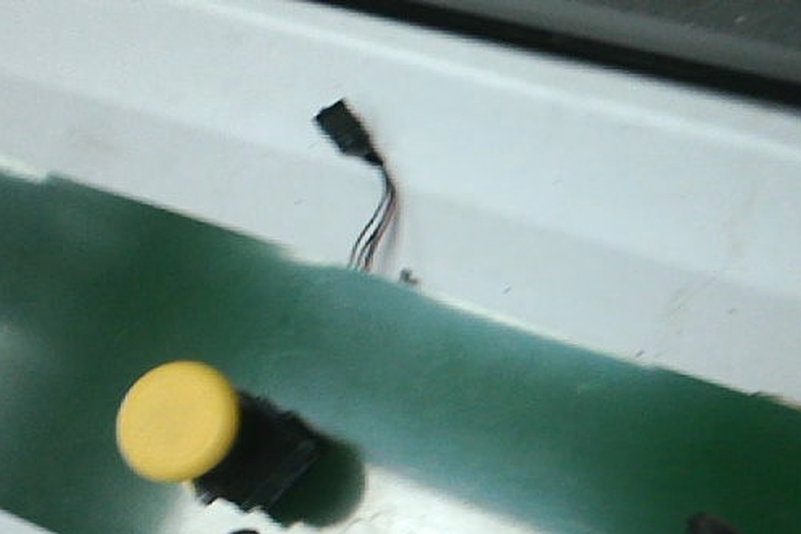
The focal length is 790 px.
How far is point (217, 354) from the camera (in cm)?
32.8
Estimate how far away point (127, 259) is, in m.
0.35
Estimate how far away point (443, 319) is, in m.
0.32
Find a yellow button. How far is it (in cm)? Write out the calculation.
Location: (179, 410)
Edges: (118, 421), (238, 421)
Apparent span = 238 - 118 = 120 px
True span ≈ 3.6 cm
Distance = focal length × true span / apparent span = 790 × 3.6 / 120 = 23.7 cm
